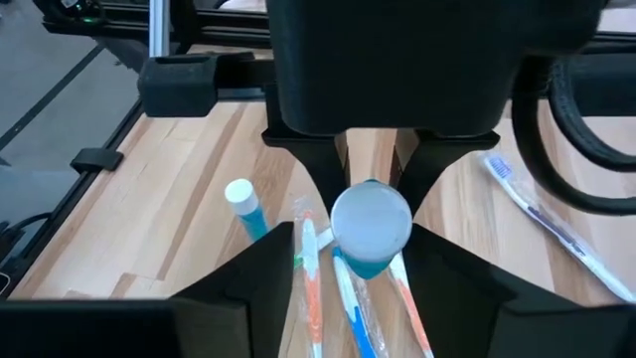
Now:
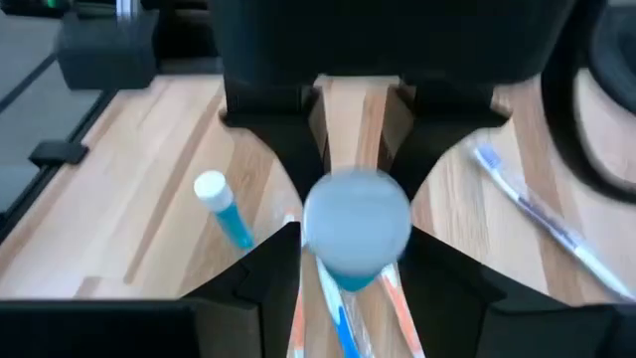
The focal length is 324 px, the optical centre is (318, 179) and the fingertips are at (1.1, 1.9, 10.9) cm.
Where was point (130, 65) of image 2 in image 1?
[194, 96]
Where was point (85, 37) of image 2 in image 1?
[162, 76]
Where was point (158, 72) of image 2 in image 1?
[216, 101]
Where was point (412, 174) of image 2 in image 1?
[418, 185]
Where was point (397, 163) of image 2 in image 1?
[405, 175]
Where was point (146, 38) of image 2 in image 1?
[209, 77]
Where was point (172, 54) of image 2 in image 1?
[225, 85]
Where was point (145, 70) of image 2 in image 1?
[207, 101]
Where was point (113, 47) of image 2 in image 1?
[182, 83]
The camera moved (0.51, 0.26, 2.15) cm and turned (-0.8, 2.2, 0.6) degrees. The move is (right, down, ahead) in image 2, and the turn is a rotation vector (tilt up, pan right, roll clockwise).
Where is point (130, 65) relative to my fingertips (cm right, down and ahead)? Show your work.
In image 1: (194, 96)
Lens distortion: small
With the camera's turn undone = (194, 96) rotated by (0.8, -2.2, -0.6) degrees = (178, 91)
Disparity in x = 178 - 130 = 48 px
Pixels from centre = 178 - 318 = -140 px
Depth = (focal length × move right - pixels from centre × move ahead) / disparity = (324 × 0.51 - (-140) × 2.15) / 48 = (165.24 - (-301)) / 48 = 466.24 / 48 = 9.7 cm
Right of the camera = (x - centre x) × depth / focal length = (130 - 318) × 9.7 / 324 = -5.6 cm
Down from the camera = (y - centre y) × depth / focal length = (65 - 179) × 9.7 / 324 = -3.4 cm
Offset = (right, down, depth) - fingertips = (-5.6, -3.4, 9.7) - (1.1, 1.9, 10.9) = (-6.7, -5.3, -1.2) cm
Between the fingers? no
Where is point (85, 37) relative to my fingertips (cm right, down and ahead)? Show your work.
In image 1: (162, 76)
Lens distortion: small
With the camera's turn undone = (162, 76) rotated by (0.8, -2.2, -0.6) degrees = (144, 71)
Disparity in x = 144 - 85 = 59 px
Pixels from centre = 144 - 318 = -174 px
Depth = (focal length × move right - pixels from centre × move ahead) / disparity = (324 × 0.51 - (-174) × 2.15) / 59 = (165.24 - (-374.1)) / 59 = 539.34 / 59 = 9.1 cm
Right of the camera = (x - centre x) × depth / focal length = (85 - 318) × 9.1 / 324 = -6.5 cm
Down from the camera = (y - centre y) × depth / focal length = (37 - 179) × 9.1 / 324 = -4.0 cm
Offset = (right, down, depth) - fingertips = (-6.5, -4.0, 9.1) - (1.1, 1.9, 10.9) = (-7.6, -5.9, -1.8) cm
Between the fingers? no
